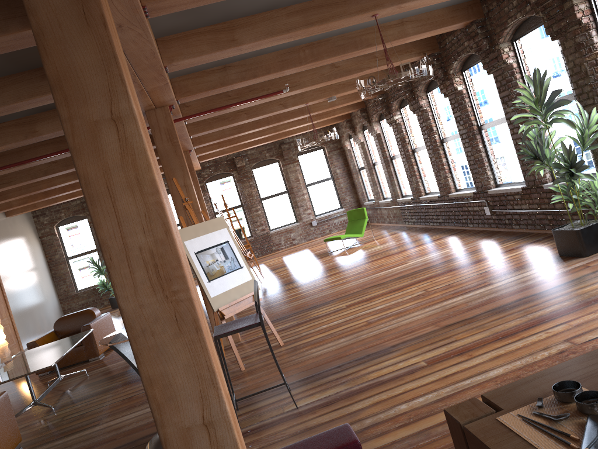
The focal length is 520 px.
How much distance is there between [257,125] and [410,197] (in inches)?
155

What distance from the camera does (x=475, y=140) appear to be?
852cm

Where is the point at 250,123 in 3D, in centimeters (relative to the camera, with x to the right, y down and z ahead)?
(-102, -163, 1100)

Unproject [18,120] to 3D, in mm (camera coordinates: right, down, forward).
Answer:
(-3344, -957, 6165)

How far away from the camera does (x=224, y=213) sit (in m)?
15.8

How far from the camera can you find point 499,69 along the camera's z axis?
23.7 feet

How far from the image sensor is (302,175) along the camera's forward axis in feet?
53.1

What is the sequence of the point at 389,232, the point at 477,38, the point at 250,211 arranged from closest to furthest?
the point at 477,38
the point at 389,232
the point at 250,211

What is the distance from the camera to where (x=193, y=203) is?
254 inches

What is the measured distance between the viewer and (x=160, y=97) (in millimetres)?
5985

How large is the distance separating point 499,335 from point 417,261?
3906mm

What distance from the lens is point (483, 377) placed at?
3497 millimetres

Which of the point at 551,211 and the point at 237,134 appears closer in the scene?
the point at 551,211

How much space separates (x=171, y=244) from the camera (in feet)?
6.91

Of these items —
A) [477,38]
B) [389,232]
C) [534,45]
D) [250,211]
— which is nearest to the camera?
[534,45]

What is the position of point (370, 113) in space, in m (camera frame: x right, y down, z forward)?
(1.76, -2.15, 12.75)

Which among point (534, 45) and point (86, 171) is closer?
point (86, 171)

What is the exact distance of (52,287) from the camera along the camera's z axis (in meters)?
14.6

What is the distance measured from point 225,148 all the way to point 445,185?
6.20 m

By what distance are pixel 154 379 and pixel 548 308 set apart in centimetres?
356

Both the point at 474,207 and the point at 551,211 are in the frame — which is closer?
the point at 551,211

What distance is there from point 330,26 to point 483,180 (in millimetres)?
4466

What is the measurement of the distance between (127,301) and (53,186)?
9.33 meters
